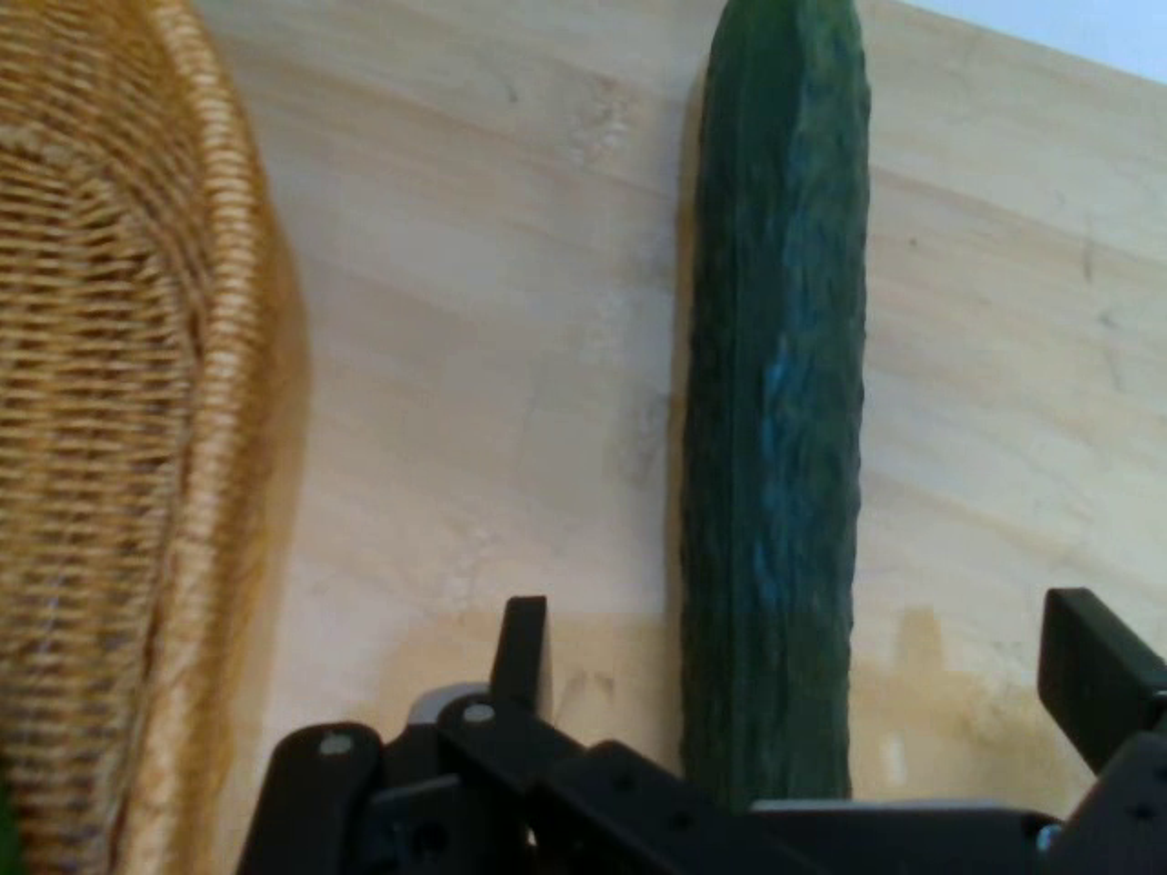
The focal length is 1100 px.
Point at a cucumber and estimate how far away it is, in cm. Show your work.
Pixel: (779, 292)
Edge pixels: (687, 401), (860, 406)
Apparent size = √((860 − 687)² + (406 − 401)²) = 173 px
Actual size ≈ 3.7 cm
Depth = focal length × actual size / apparent size = 1100 × 3.7 / 173 = 23.5 cm
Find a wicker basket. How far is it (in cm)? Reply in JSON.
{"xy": [135, 228], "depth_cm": 28.7}
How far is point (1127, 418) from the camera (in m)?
0.256
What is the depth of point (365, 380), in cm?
27.9
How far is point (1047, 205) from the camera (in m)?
0.269
